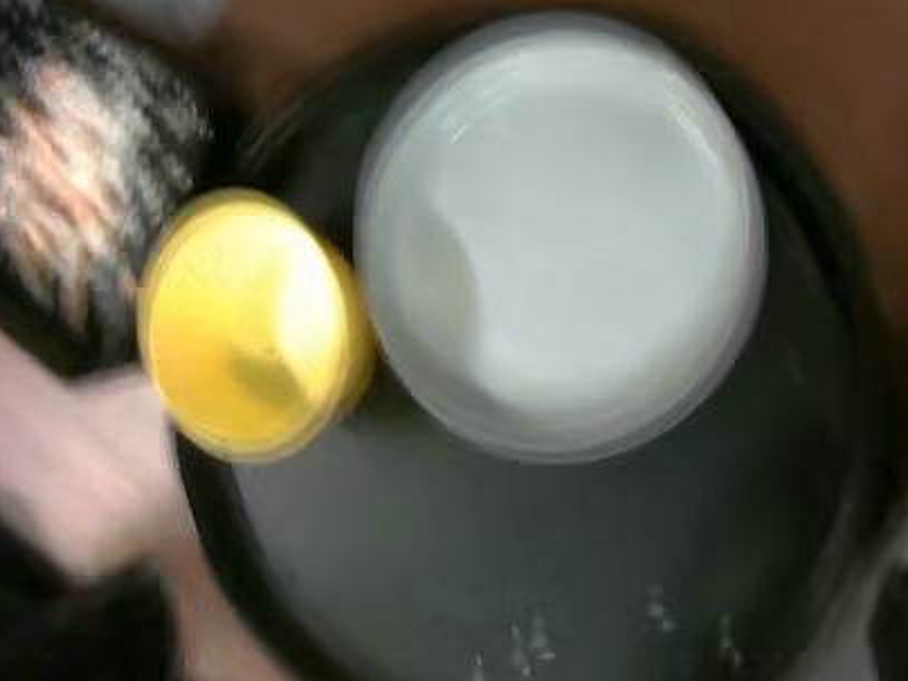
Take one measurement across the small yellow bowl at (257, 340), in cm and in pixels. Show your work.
True span ≈ 12.6 cm
Edges: (156, 251), (340, 413)
Apparent span = √((340 - 156)² + (413 - 251)²) = 245 px
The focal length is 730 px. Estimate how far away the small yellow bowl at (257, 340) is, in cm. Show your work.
Depth = focal length · true span / apparent span = 730 · 12.6 / 245 = 37.5 cm
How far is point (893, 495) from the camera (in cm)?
28.7
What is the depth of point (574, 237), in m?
0.344
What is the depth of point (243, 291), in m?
0.394
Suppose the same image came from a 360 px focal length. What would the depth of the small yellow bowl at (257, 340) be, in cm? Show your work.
Depth = focal length · true span / apparent span = 360 · 12.6 / 245 = 18.5 cm
